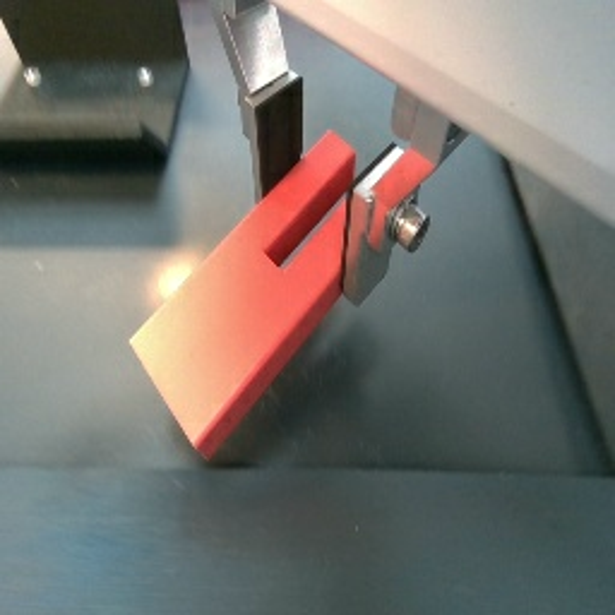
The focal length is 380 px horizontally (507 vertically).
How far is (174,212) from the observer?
0.693 ft

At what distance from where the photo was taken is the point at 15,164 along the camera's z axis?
0.751ft

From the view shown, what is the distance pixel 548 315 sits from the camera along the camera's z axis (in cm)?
18.1

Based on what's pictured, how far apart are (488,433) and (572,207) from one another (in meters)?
0.097

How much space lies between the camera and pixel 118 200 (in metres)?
0.215

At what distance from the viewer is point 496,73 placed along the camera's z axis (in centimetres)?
6.3

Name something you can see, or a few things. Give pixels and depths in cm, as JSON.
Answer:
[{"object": "fixture", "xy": [85, 109], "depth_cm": 24.0}]

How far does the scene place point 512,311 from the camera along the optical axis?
182 mm

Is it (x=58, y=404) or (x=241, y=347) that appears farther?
(x=58, y=404)

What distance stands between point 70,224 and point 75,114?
68 mm

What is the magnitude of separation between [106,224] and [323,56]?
178 millimetres

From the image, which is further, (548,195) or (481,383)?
(548,195)

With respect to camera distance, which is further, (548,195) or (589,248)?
(548,195)

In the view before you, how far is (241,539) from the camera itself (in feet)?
0.365

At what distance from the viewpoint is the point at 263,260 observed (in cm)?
13.8

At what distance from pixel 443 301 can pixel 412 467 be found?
0.066m

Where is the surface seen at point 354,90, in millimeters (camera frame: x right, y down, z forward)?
(38, -114, 260)

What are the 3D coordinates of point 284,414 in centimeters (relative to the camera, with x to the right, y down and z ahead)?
(-0.7, 3.4, 16.1)
